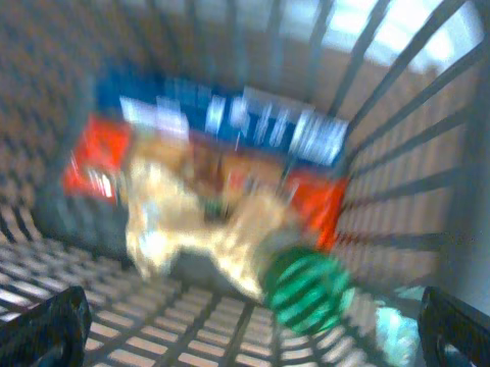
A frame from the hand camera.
| required jaw opening for the green lid at (x=307, y=290) | 6.9 cm |
| lens-to-container at (x=407, y=66) distance | 23.5 cm |
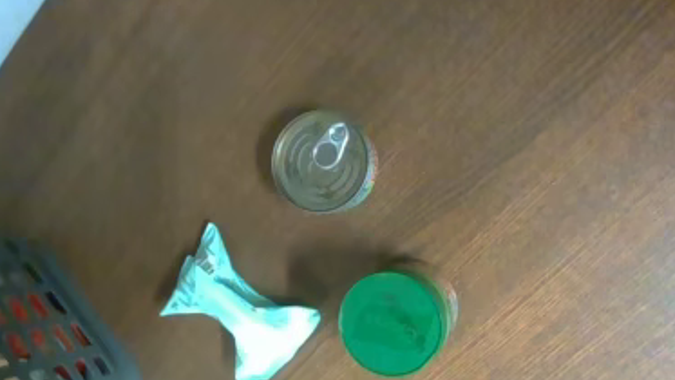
| required jaw opening for the container at (x=323, y=151) | 7.9 cm |
| lens-to-container at (x=323, y=151) distance | 43.4 cm |
